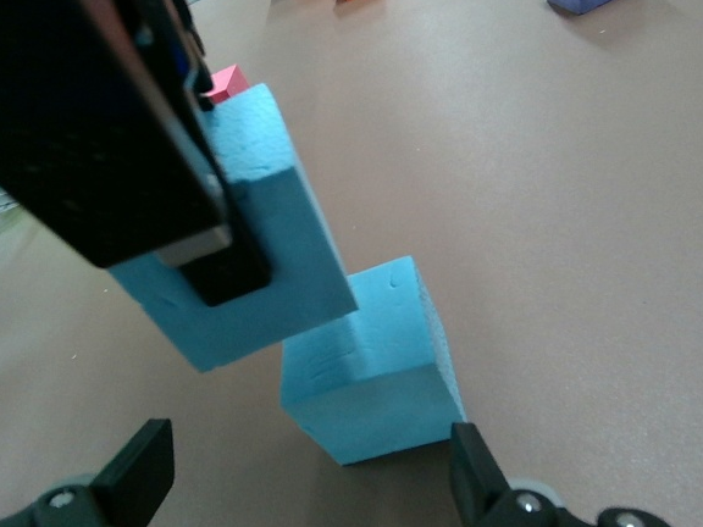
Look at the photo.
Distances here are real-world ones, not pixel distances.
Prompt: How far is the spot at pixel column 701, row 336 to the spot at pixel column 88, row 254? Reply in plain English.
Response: Straight-line distance, the spot at pixel column 701, row 336 to the spot at pixel column 88, row 254: 22.9 cm.

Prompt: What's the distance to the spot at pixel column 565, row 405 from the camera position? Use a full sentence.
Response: Relative to the camera, the spot at pixel column 565, row 405 sits at a depth of 20.1 cm.

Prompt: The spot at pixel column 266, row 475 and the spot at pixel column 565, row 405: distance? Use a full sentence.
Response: The distance separating the spot at pixel column 266, row 475 and the spot at pixel column 565, row 405 is roughly 14.3 cm.

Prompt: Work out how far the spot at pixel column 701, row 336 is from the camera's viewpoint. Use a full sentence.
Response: The photo places the spot at pixel column 701, row 336 at a depth of 19.9 cm.

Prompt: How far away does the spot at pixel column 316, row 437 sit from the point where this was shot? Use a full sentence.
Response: The z-distance from the camera to the spot at pixel column 316, row 437 is 19.9 cm.

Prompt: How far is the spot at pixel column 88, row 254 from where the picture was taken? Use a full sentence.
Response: Relative to the camera, the spot at pixel column 88, row 254 sits at a depth of 9.7 cm.

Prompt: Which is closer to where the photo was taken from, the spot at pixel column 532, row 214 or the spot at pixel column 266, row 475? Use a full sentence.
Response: The nearer to the camera, of the spot at pixel column 532, row 214 and the spot at pixel column 266, row 475, is the spot at pixel column 266, row 475.

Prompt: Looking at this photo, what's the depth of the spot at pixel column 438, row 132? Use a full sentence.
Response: The range from the camera to the spot at pixel column 438, row 132 is 37.0 cm.

